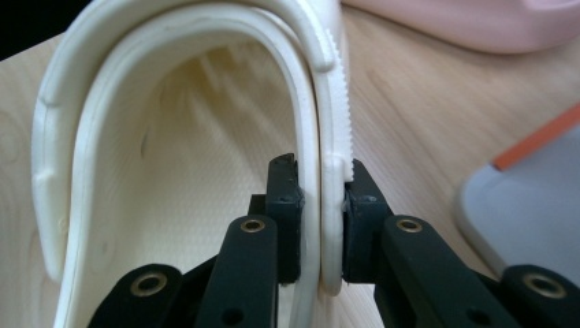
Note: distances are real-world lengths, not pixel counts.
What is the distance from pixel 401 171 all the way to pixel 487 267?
0.062 meters

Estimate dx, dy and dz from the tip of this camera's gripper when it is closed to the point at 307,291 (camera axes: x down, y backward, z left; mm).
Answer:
(27, 35, 4)

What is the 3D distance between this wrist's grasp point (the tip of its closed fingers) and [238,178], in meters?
0.067

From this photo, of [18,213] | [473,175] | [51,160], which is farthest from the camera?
[18,213]

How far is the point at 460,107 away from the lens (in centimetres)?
18.1

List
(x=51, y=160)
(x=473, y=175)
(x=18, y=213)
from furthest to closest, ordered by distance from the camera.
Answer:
(x=18, y=213)
(x=473, y=175)
(x=51, y=160)

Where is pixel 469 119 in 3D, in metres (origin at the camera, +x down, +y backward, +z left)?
(-0.026, -0.177, -0.108)

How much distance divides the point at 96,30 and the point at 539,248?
0.191 meters

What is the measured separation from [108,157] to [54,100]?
19mm

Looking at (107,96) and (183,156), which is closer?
(107,96)

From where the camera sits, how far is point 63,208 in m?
0.075

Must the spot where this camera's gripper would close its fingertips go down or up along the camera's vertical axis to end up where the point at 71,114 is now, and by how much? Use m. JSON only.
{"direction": "up", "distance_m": 0.019}

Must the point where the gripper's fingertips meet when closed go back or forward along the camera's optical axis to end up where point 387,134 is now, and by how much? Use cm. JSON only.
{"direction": "forward", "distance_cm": 6.5}

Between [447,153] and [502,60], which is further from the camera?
[502,60]

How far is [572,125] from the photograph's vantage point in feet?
0.418

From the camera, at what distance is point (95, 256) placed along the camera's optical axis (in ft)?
0.272

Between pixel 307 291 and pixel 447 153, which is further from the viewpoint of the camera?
pixel 447 153

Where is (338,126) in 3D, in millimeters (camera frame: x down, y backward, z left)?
(-9, -72, -12)

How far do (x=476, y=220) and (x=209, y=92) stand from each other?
0.163m

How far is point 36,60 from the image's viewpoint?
0.219m

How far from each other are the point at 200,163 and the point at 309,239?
11.1cm

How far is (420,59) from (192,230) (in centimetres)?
17.8

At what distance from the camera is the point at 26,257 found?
0.538ft

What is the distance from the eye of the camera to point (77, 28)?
0.215ft

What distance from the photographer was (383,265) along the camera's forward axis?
0.072m

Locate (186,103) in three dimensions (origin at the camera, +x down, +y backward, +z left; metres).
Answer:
(-0.037, -0.182, 0.063)

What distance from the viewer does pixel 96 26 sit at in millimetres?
65
